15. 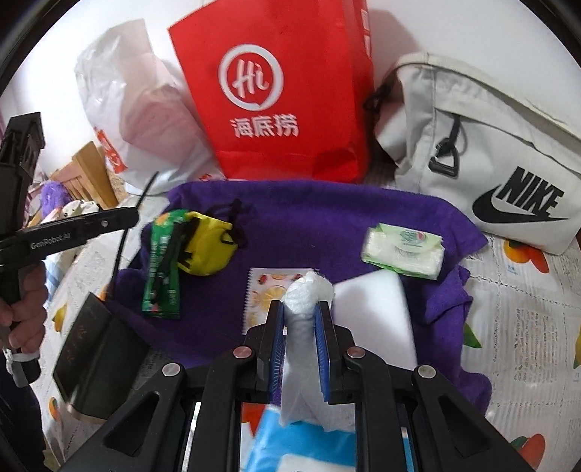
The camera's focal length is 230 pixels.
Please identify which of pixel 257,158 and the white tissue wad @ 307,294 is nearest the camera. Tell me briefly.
the white tissue wad @ 307,294
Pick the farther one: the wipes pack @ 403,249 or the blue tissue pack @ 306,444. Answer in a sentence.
It would be the wipes pack.
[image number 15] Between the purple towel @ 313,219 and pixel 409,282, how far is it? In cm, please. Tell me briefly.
approx 12.8 cm
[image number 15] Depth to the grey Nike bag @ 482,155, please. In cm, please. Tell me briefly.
15.4 cm from the camera.
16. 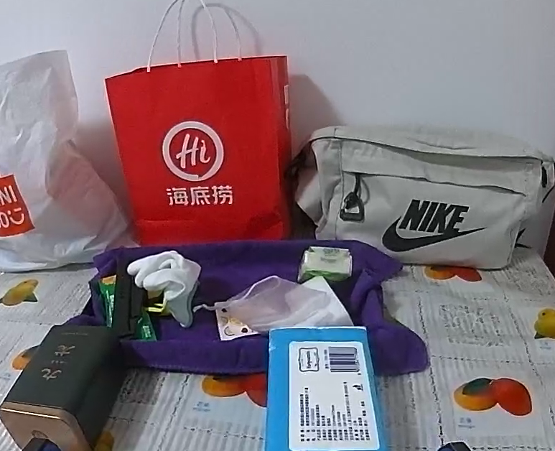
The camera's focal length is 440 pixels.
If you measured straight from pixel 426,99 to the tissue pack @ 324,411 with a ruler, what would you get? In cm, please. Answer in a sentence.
It's about 52.8 cm.
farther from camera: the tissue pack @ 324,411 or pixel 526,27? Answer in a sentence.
I'd go with pixel 526,27.
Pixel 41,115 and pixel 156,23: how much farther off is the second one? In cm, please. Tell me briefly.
Estimated 11.0 cm.
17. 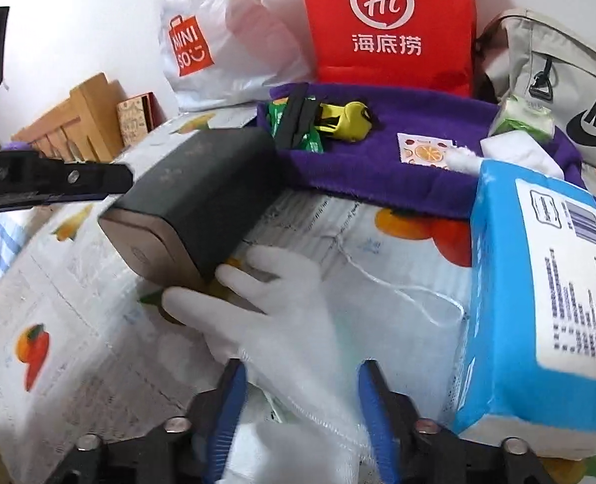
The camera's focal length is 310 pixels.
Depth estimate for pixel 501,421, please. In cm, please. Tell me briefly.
Maybe 6.8 cm.
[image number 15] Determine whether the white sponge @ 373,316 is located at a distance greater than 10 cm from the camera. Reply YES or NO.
YES
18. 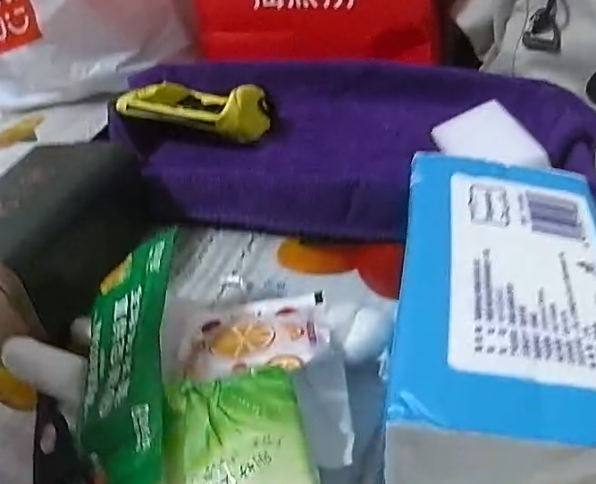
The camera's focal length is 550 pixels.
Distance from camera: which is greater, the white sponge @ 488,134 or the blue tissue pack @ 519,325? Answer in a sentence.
The white sponge is further.
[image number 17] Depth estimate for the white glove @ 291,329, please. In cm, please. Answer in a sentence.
It's about 14.0 cm away.
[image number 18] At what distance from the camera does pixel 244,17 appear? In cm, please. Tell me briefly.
Somewhere near 49.9 cm.
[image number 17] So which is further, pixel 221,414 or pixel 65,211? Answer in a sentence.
It would be pixel 65,211.
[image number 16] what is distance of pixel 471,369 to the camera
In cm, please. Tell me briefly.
41.1 cm.
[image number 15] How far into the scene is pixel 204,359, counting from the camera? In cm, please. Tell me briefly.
14.4 cm or so.
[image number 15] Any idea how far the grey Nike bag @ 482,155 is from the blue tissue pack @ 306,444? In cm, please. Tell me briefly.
Around 26.4 cm, point to point.
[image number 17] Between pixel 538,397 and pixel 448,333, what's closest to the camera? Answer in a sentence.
The nearer one is pixel 538,397.
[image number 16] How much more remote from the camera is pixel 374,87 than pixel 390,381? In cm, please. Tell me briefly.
Close to 25.2 cm.
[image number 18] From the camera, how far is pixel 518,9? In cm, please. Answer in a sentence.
I'd estimate 42.9 cm.
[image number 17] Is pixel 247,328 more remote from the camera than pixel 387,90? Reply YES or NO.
NO
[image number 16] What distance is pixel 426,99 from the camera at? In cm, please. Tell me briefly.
65.4 cm from the camera.
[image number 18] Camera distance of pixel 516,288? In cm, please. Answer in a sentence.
The depth is 18.2 cm.
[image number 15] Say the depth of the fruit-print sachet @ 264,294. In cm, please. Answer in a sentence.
It's about 20.0 cm away.
